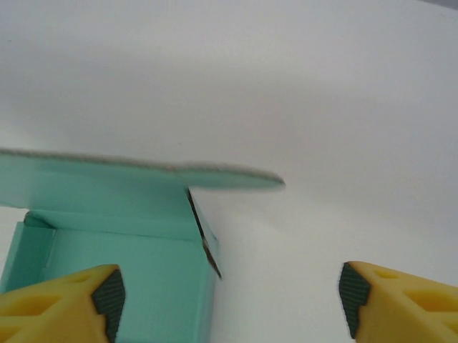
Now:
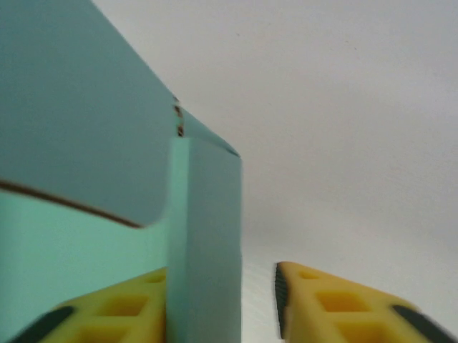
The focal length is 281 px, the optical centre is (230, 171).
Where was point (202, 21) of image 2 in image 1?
[145, 129]
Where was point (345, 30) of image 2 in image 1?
[275, 144]
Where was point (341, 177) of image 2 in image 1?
[281, 283]
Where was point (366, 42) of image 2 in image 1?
[293, 156]
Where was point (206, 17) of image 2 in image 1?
[149, 125]
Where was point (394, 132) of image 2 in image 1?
[321, 239]
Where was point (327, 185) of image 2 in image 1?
[270, 292]
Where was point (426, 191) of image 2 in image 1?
hidden
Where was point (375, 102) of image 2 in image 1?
[304, 211]
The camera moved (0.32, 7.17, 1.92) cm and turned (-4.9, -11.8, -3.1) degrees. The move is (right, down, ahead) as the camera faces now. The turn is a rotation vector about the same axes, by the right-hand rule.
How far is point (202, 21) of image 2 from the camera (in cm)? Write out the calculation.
In image 1: (145, 129)
Lens distortion: small
Corrected for the turn = (145, 129) rotated by (4.9, 11.8, 3.1) degrees = (207, 103)
Disparity in y = 103 − 21 = 82 px
Pixels from centre = 103 − 171 = -68 px
Depth = (focal length × move down − pixels from centre × move ahead) / disparity = (281 × 7.17 − (-68) × 1.92) / 82 = (2014.77 − (-130.56)) / 82 = 2145.33 / 82 = 26.2 cm
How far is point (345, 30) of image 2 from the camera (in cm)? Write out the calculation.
In image 1: (275, 144)
Lens distortion: small
Corrected for the turn = (275, 144) rotated by (4.9, 11.8, 3.1) degrees = (340, 121)
Disparity in y = 121 − 30 = 91 px
Pixels from centre = 121 − 171 = -50 px
Depth = (focal length × move down − pixels from centre × move ahead) / disparity = (281 × 7.17 − (-50) × 1.92) / 91 = (2014.77 − (-96)) / 91 = 2110.77 / 91 = 23.2 cm
